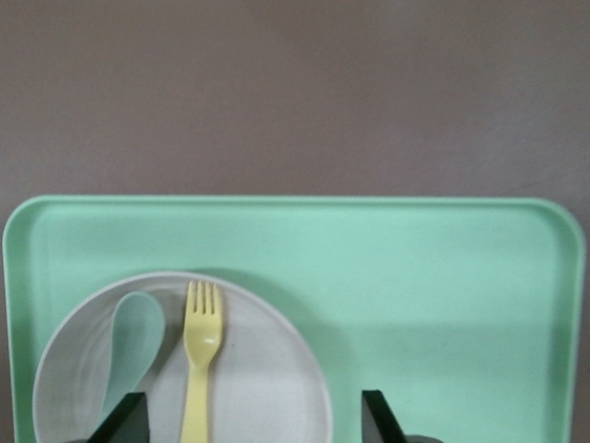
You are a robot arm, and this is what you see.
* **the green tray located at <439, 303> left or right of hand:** right
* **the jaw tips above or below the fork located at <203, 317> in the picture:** below
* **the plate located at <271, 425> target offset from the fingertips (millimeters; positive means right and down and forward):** [4, 76, 115]
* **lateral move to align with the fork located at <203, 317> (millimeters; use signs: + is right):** -40
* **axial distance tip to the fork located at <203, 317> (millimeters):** 107
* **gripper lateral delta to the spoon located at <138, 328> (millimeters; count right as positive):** -86
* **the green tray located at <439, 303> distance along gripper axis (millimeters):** 107
